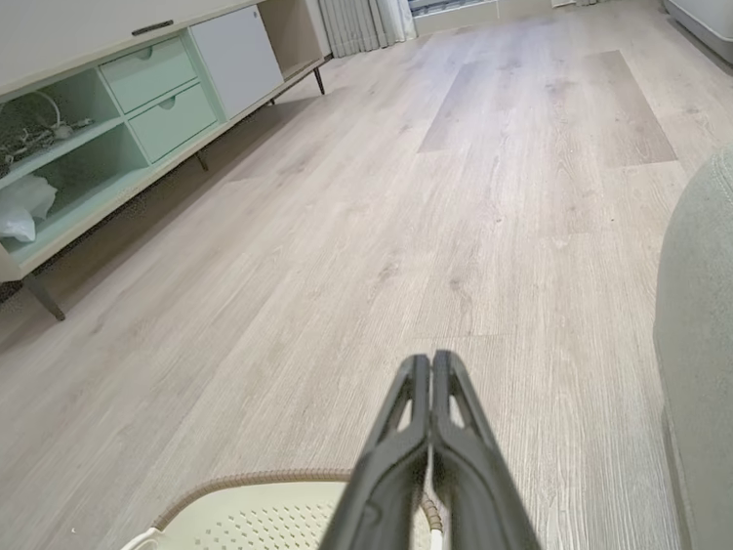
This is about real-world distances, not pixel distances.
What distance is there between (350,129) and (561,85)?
0.854m

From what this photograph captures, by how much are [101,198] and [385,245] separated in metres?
0.834

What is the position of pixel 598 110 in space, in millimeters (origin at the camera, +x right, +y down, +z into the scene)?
(752, -531, 1510)

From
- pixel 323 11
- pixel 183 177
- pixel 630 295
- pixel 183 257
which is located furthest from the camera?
pixel 323 11

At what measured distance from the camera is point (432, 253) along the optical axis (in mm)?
1064

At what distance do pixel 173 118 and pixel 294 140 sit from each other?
561 millimetres

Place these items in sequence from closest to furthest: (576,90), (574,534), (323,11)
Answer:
(574,534) < (576,90) < (323,11)

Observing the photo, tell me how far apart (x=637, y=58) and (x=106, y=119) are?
6.293 feet

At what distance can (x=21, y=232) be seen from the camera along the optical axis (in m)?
1.237

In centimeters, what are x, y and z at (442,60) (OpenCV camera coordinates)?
(43.4, -121.0, 274.8)

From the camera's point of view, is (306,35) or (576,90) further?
(306,35)

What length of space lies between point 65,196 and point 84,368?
0.655 metres

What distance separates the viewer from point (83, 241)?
177.5 centimetres

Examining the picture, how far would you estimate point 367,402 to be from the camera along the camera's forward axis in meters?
0.756

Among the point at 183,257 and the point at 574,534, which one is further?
the point at 183,257

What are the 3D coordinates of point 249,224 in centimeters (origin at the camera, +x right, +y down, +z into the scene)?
(-33.7, -14.5, 148.6)

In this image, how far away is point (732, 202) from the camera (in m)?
0.339

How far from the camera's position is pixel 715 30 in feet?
4.818

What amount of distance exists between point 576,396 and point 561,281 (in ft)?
0.904

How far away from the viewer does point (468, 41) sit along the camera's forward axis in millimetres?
3008

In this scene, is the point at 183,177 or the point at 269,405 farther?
the point at 183,177

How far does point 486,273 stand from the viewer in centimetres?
94.8

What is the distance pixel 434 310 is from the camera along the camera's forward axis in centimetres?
89.7
